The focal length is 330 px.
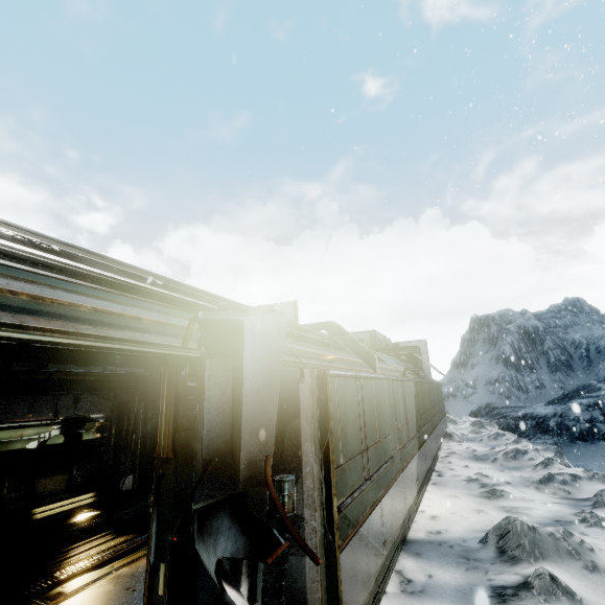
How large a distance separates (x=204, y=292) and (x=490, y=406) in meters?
30.6

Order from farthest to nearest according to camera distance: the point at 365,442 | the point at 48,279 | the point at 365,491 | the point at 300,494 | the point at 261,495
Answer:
the point at 365,442
the point at 365,491
the point at 300,494
the point at 48,279
the point at 261,495

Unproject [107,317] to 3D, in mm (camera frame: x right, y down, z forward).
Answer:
(-1181, 92, 2038)

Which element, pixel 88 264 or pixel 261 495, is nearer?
pixel 261 495

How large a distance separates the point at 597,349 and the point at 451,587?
3535 cm

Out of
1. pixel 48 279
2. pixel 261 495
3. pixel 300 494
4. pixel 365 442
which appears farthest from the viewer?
pixel 365 442

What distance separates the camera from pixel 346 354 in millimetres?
6611

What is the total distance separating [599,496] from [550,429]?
33.7 feet

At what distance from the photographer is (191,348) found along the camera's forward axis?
242cm

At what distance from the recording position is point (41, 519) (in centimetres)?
717

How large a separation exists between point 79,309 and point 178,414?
0.87 m

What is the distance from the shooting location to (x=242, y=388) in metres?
1.22

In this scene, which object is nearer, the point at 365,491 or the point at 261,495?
the point at 261,495

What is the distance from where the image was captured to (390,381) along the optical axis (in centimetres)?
678

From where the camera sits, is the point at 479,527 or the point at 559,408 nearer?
the point at 479,527

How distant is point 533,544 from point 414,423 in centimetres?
380

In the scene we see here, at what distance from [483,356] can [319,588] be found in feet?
123

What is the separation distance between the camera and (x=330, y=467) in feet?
11.8

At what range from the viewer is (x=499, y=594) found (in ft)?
14.0

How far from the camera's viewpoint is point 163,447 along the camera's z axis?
2.16 m

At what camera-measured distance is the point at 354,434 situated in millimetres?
4341

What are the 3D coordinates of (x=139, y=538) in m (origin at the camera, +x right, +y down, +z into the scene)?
(-3.48, 5.06, 7.20)

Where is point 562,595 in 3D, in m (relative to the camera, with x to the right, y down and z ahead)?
(3.13, 3.52, 3.99)
